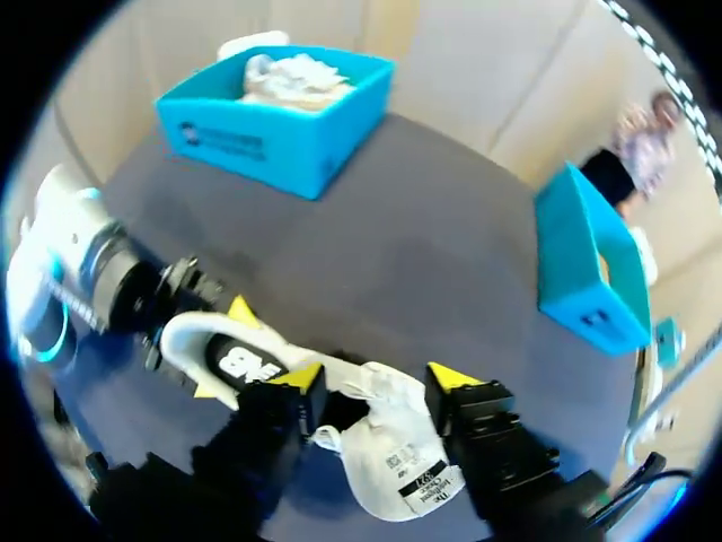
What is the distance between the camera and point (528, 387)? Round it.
29 centimeters.

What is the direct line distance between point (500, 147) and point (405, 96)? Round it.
80 centimeters.

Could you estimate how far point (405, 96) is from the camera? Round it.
125 centimeters.

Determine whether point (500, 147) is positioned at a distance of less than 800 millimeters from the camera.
No.

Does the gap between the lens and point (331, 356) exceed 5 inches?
Yes.

